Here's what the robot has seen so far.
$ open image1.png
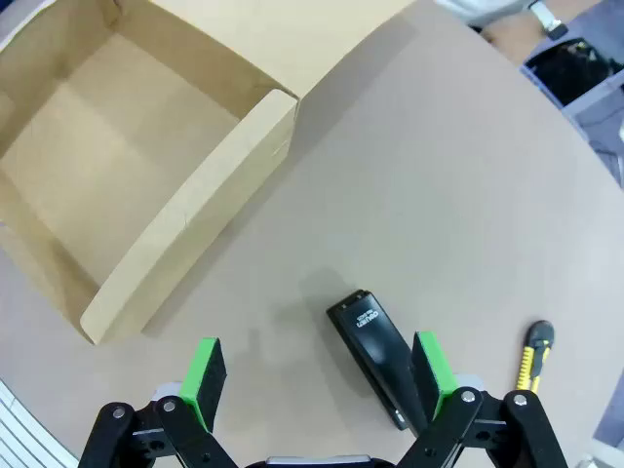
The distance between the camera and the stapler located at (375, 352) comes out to 226mm.
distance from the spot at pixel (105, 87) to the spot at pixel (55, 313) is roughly 203mm
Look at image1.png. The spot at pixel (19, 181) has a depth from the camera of 237mm.
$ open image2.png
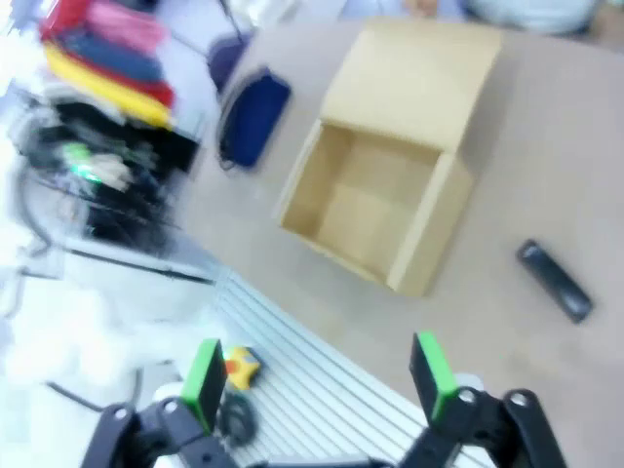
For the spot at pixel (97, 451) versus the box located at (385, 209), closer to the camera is the spot at pixel (97, 451).
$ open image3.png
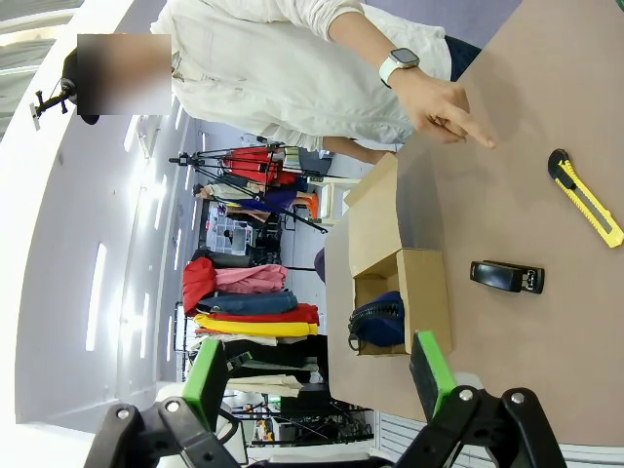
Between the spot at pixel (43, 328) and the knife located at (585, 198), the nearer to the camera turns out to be the knife located at (585, 198).
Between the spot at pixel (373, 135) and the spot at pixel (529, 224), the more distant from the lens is the spot at pixel (373, 135).
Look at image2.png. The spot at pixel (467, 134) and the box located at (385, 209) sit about 170mm from each other.
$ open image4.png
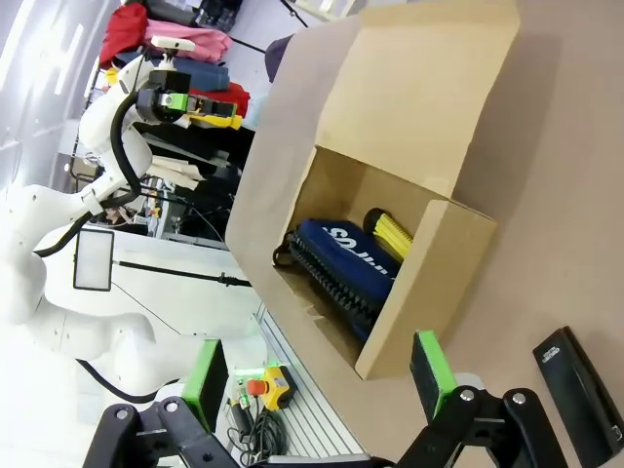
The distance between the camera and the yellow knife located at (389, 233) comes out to 413mm.
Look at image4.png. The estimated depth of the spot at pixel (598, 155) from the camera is 223mm.
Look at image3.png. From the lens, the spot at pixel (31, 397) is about 1698mm away.
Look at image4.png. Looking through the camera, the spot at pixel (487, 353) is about 293mm away.
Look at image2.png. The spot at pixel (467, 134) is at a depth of 464mm.
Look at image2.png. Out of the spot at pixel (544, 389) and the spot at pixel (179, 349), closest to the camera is the spot at pixel (544, 389).
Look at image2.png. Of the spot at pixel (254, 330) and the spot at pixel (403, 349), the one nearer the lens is the spot at pixel (403, 349).
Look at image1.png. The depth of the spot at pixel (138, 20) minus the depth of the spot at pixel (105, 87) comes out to -37mm.
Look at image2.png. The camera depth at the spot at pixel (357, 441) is 618mm.
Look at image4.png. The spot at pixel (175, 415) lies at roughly 91mm from the camera.
